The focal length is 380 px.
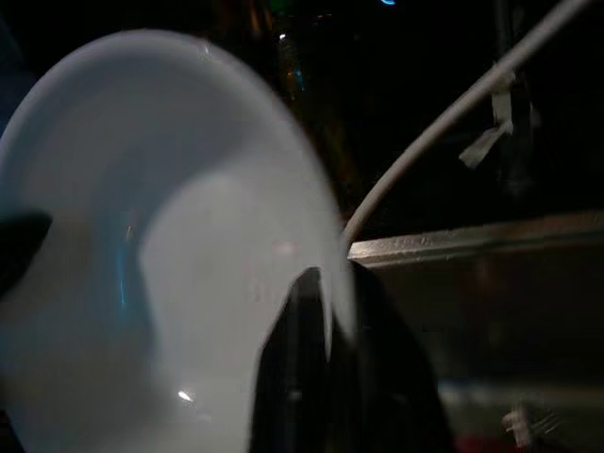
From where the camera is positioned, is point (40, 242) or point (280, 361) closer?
point (280, 361)

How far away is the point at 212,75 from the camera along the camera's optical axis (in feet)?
0.299

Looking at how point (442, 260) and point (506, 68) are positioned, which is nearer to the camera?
point (506, 68)

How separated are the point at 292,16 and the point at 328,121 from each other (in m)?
0.113

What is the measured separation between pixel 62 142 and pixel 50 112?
12 mm

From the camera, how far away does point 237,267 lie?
4.77 inches

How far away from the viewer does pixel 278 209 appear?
0.360 feet

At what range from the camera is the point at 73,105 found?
0.115 m

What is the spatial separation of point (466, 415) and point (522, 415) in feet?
0.188

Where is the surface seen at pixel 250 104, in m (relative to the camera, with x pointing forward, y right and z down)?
(0.094, -0.013, -0.028)

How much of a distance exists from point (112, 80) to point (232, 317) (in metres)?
0.079

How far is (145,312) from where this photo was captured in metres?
0.141

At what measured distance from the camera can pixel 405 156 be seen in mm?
290

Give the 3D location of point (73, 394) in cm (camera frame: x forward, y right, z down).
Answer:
(13.6, -8.4, 6.5)

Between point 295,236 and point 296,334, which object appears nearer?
point 296,334

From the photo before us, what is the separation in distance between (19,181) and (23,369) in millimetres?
69

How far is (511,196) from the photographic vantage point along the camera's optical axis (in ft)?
1.287

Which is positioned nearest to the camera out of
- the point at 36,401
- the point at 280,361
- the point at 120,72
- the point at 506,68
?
the point at 280,361

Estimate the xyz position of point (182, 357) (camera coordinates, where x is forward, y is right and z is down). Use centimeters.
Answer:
(13.4, -4.3, 5.0)

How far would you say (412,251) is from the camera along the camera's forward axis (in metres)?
0.408

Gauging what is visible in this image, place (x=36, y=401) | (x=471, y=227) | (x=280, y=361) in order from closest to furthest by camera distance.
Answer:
(x=280, y=361), (x=36, y=401), (x=471, y=227)

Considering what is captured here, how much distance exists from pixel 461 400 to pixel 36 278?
0.463m

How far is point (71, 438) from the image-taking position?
0.426ft
